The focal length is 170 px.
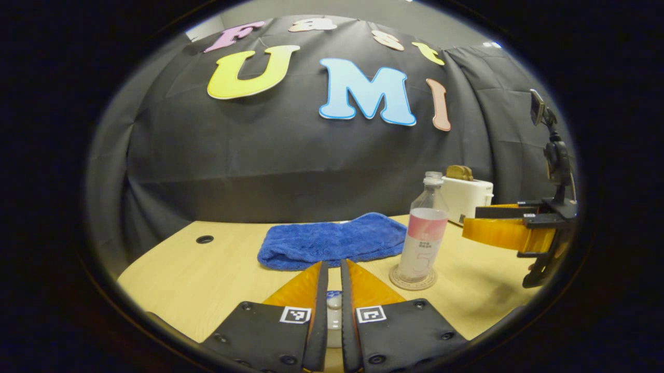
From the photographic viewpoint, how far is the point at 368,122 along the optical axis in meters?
0.541

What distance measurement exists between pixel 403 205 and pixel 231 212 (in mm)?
654

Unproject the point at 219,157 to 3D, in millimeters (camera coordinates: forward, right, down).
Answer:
(443, -368, -124)

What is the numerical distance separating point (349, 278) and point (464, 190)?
20.47 inches

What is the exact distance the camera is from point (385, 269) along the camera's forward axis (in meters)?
0.292

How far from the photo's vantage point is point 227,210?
49.6 centimetres

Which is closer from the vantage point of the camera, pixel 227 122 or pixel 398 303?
pixel 398 303

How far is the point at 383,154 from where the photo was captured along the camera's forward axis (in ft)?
1.879

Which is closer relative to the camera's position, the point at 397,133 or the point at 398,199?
the point at 397,133

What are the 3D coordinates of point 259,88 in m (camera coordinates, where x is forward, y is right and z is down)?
(0.417, -0.244, -0.388)

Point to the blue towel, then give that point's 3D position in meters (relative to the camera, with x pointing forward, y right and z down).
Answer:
[332, 241], at (0.362, 0.000, 0.131)

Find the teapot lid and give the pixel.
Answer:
(334,303)

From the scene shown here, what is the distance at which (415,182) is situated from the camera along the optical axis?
61.6cm

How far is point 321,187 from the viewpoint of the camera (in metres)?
0.550

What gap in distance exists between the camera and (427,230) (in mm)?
206

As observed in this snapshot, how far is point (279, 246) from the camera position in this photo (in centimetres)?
30.9

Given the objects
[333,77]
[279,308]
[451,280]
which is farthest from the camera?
[333,77]

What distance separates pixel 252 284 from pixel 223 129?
1.681 ft

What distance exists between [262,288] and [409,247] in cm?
26.4
